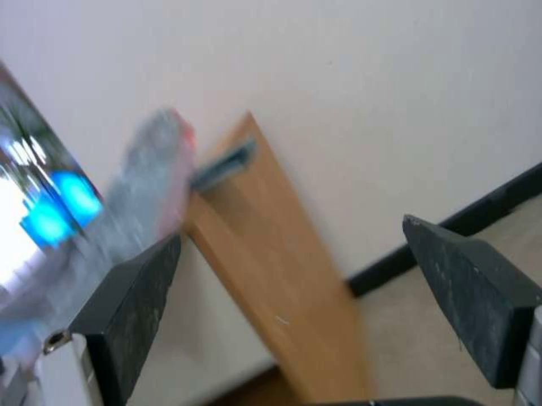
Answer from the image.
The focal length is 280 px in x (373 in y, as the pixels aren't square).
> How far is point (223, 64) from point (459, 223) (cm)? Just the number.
60.5
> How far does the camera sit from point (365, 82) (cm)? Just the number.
57.5
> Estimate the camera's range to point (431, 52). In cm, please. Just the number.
54.7
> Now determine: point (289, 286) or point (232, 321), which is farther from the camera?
point (289, 286)
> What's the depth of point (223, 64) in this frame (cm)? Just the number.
58.5
